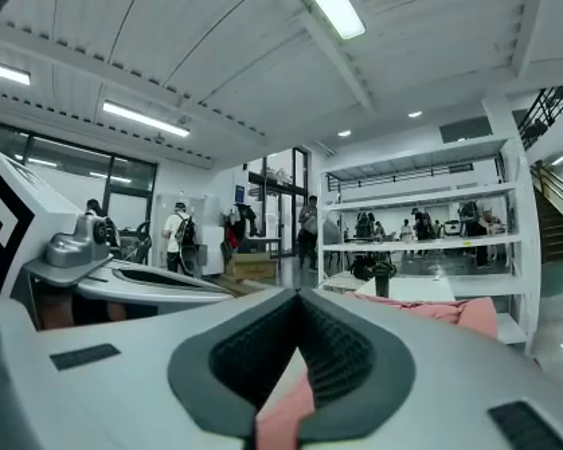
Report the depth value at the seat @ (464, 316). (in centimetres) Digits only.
59
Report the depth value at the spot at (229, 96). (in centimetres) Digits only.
236
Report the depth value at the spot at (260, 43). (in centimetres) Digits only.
150
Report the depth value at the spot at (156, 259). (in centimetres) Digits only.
369
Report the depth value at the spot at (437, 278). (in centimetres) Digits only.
131
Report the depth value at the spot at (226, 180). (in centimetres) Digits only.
527
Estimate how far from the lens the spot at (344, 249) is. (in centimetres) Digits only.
201
